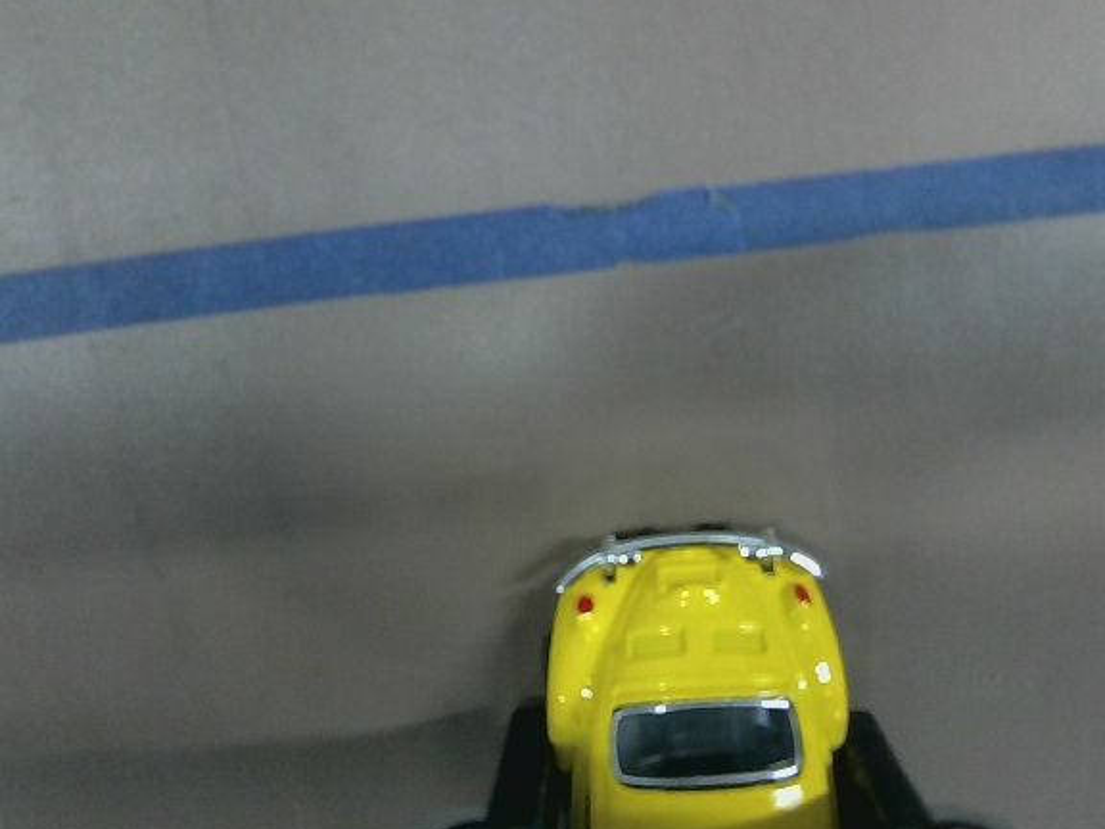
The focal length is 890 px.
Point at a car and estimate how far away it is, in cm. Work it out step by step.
Position in the image: (697, 689)
Opposite edges: (547, 713), (846, 713)
Size in the image = 846 - 547 = 299 px
Real size ≈ 4.5 cm
Depth = focal length × real size / size in the image = 890 × 4.5 / 299 = 13.4 cm
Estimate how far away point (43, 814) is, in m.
0.16
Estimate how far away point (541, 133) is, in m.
0.13
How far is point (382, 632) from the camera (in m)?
0.15
